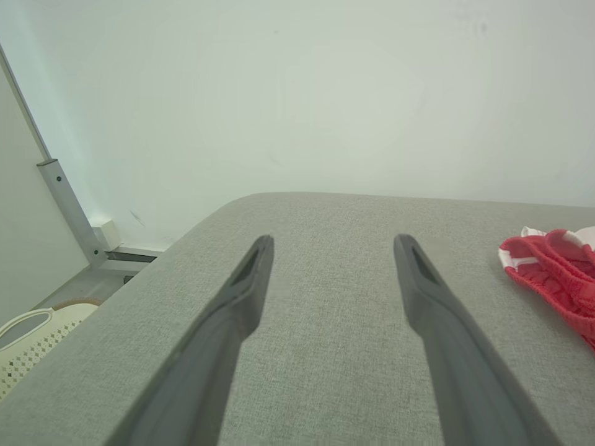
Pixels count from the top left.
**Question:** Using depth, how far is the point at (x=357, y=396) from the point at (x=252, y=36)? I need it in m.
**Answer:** 0.648 m

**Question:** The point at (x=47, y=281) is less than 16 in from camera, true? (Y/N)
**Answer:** N

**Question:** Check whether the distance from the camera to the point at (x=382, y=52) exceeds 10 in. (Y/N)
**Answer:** Y

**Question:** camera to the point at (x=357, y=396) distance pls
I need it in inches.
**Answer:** 7.9 in

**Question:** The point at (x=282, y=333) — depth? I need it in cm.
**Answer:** 25.6 cm

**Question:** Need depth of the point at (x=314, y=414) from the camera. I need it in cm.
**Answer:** 19.8 cm

